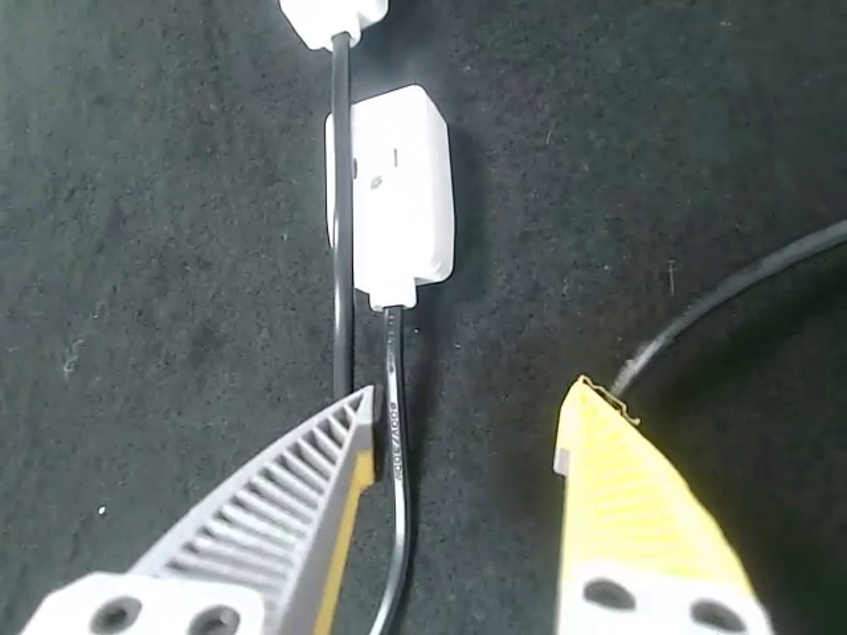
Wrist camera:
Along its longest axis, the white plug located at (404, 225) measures 56mm.
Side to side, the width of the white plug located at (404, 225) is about 26mm.
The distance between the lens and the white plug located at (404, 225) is 149mm.
